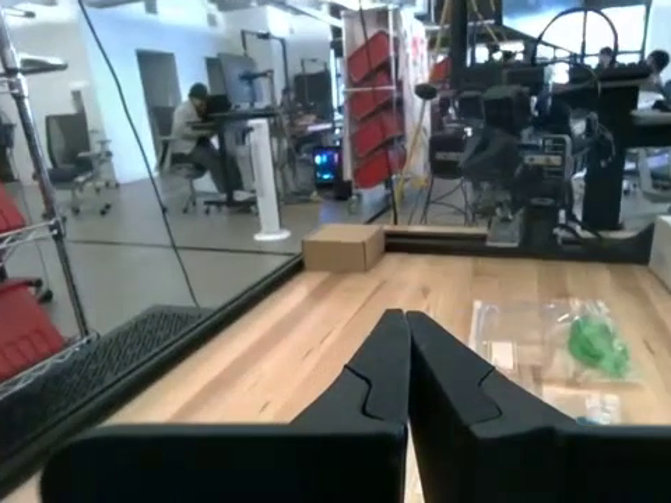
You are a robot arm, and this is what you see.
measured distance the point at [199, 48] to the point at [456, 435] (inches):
226.2
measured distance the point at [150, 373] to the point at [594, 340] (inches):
17.8
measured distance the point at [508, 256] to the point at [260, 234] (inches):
130.6
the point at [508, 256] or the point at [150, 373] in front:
point at [150, 373]
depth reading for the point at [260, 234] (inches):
153.7
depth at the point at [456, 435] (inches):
2.5
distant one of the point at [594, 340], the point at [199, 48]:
point at [199, 48]
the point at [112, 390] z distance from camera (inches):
16.5
